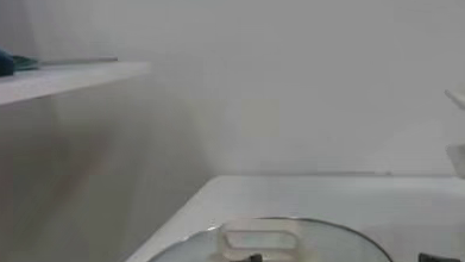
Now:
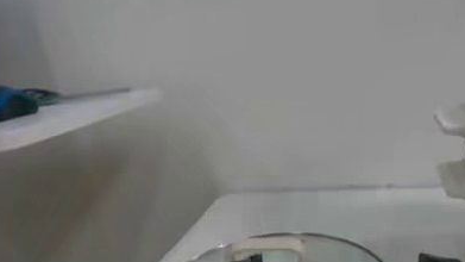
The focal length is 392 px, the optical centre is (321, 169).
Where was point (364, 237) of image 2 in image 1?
[363, 223]
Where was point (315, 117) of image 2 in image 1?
[314, 97]
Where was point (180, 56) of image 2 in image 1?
[173, 27]
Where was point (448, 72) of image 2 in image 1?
[456, 54]
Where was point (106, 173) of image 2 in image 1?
[92, 149]
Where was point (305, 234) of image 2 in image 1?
[302, 219]
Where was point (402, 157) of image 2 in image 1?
[403, 143]
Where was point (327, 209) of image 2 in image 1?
[324, 193]
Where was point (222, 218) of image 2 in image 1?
[213, 200]
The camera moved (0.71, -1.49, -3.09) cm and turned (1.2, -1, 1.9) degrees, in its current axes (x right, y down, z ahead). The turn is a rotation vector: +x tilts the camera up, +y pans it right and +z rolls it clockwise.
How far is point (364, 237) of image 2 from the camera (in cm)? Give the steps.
Match in image 1: (363, 223)
Lens distortion: small
Without the rotation = (363, 223) rotated by (-1.2, 1, -1.9) degrees = (372, 230)
Parallax in x = 372 − 364 = 8 px, too small to triangulate
Depth by eye ≈ 55.2 cm
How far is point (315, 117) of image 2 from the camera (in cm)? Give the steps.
Match in image 1: (314, 97)
Lens distortion: small
Without the rotation = (314, 97) rotated by (-1.2, 1, -1.9) degrees = (319, 106)
Parallax in y = 106 − 117 = -11 px
Pixels from centre = 106 − 169 = -63 px
Depth = (focal length × move down − pixels from centre × move ahead) ÷ parallax = (392 × (-1.49) − (-63) × (-3.09)) ÷ (-11) = (-584.08 − 194.67) ÷ (-11) = -778.75 ÷ (-11) = 70.8 cm
